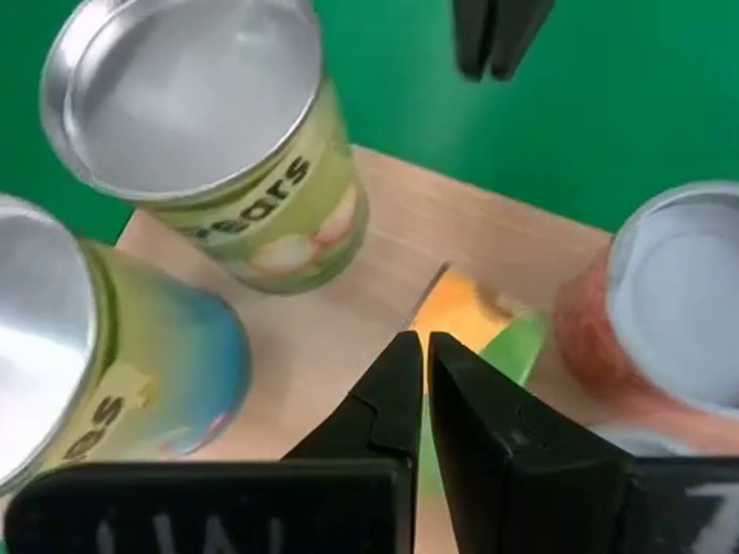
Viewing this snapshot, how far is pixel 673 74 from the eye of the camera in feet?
0.84

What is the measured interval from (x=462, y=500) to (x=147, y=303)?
0.09 m

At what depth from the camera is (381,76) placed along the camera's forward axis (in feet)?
0.90

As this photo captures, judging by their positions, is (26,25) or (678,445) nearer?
(678,445)

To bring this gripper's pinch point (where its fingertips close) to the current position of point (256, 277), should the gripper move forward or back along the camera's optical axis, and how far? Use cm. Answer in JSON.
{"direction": "forward", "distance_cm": 6.7}

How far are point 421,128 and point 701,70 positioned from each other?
152 mm

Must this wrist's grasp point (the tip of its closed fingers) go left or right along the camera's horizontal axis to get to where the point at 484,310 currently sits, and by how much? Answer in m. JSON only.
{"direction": "right", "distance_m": 0.020}

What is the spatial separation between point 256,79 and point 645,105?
0.22 metres

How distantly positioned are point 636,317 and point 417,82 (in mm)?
186

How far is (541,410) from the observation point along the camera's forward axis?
7.0 centimetres

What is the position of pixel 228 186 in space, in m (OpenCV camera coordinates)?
(-0.031, -0.020, 0.110)

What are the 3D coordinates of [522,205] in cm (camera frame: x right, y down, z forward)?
(6.2, -2.9, 20.2)

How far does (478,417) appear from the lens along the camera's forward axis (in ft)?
0.22

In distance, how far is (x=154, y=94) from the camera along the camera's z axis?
121 mm

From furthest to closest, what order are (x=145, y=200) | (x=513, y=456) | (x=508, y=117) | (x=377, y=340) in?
(x=508, y=117) > (x=377, y=340) > (x=145, y=200) > (x=513, y=456)

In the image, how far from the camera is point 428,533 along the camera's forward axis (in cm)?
17.5

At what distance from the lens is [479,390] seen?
0.08m

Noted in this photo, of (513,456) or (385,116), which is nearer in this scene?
(513,456)

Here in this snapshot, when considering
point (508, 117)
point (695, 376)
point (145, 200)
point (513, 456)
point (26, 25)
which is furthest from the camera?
point (26, 25)

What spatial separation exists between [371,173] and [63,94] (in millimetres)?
117

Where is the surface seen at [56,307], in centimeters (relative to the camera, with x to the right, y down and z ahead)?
(-6.7, 0.6, 10.8)

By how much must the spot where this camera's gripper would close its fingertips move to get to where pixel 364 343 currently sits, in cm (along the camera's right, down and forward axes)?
(-1.6, 0.8, 8.5)

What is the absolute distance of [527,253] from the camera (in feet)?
0.64

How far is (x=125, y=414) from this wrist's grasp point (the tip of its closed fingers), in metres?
0.07

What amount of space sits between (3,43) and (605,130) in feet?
1.17

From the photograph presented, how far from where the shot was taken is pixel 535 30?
0.315ft

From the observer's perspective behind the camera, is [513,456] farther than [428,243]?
No
